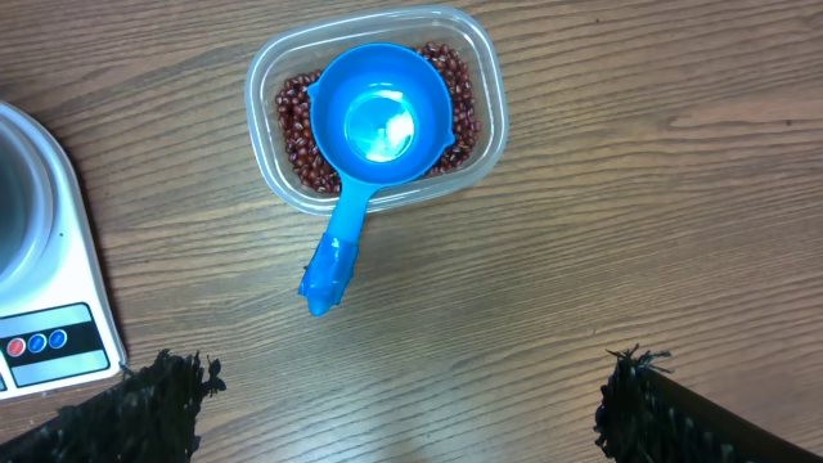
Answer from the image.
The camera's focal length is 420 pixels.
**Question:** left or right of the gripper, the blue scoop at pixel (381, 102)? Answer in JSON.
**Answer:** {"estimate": "left"}

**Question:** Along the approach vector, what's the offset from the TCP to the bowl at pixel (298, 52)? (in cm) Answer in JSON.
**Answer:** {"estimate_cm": 20.8}

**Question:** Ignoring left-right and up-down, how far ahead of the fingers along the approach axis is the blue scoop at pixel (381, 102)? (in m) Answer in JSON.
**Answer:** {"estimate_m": 0.233}

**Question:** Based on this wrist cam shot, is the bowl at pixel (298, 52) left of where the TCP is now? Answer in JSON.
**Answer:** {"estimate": true}

